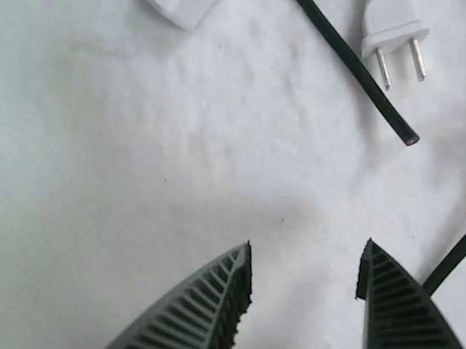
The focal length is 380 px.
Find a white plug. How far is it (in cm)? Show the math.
Pixel: (391, 24)
Endpoints: (365, 34), (426, 36)
Apparent size = sqrt((426 - 365)^2 + (36 - 34)^2) = 61 px
Real size ≈ 2.1 cm
Distance = focal length * real size / apparent size = 380 * 2.1 / 61 = 13.1 cm
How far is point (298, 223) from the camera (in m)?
0.153
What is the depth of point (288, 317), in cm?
15.6
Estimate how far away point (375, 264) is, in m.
0.112
